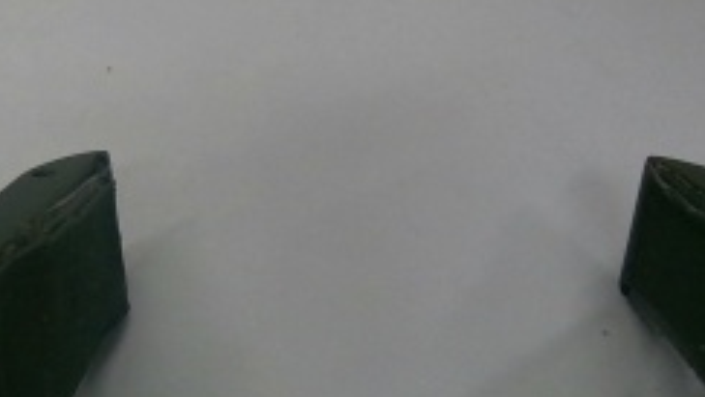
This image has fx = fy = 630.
Question: Measure how much further back the surface at (375,152) is relative to the surface at (213,383). [cm]
Answer: 2.6 centimeters

Question: Guess how far the surface at (381,218) is from the lens. [cm]
Answer: 10.9 centimeters

Question: From where the camera sits, does the surface at (564,352) lie nearer than the surface at (416,70)? Reply YES or NO.
Answer: YES

Question: Could you check if the surface at (520,102) is closer to the camera than 23 centimeters? Reply YES or NO.
Answer: YES

